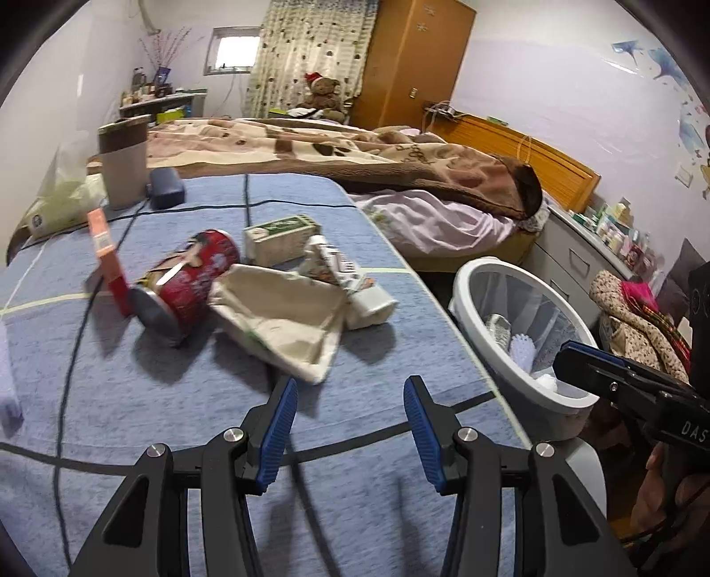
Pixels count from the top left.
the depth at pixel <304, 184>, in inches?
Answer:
16.3 in
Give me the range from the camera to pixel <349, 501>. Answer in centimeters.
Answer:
12.0 cm
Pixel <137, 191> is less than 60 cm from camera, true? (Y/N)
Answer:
Y
